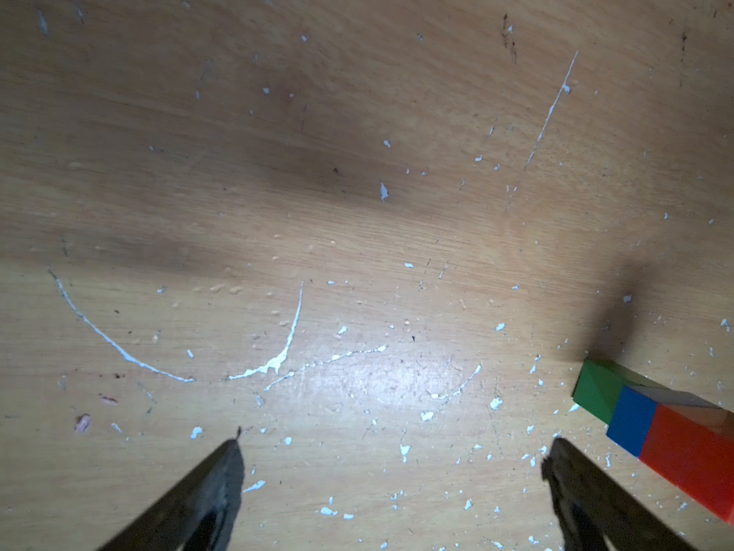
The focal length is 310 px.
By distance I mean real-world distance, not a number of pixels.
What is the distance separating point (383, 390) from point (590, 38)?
8.35 inches

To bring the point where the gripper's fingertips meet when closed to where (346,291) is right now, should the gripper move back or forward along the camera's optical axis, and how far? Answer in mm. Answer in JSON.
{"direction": "forward", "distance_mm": 69}

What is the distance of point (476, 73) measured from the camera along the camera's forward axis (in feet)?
0.490

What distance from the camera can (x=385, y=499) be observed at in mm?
203

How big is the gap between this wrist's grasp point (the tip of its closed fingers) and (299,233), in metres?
0.098

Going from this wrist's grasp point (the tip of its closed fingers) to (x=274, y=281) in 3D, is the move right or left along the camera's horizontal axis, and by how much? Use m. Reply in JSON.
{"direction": "left", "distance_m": 0.052}

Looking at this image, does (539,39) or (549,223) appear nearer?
(539,39)

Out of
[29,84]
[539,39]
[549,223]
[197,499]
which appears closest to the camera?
[197,499]

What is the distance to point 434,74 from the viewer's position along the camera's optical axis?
0.477ft

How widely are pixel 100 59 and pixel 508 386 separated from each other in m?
0.255

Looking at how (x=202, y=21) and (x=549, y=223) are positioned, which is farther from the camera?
(x=549, y=223)

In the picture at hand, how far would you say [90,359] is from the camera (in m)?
0.147

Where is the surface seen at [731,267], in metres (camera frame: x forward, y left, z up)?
(0.222, -0.287, 0.006)

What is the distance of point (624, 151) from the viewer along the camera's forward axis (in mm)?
177

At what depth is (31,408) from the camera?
0.483ft

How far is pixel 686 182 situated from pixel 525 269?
0.130 metres

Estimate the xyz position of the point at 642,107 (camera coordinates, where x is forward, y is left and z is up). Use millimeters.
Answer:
(172, -163, 93)

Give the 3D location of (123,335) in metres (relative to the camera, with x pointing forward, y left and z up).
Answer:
(0.147, 0.109, -0.026)

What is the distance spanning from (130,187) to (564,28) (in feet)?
0.705

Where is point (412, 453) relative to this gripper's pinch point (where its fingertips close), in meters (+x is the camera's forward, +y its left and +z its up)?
(0.105, -0.023, -0.057)

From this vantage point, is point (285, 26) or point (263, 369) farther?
point (263, 369)

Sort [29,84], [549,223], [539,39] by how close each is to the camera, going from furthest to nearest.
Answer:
[549,223] > [539,39] > [29,84]

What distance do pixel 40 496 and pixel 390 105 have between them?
0.240 meters

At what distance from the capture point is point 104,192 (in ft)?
0.434

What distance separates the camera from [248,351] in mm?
161

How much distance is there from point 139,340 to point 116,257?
36mm

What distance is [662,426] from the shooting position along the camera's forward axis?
150 millimetres
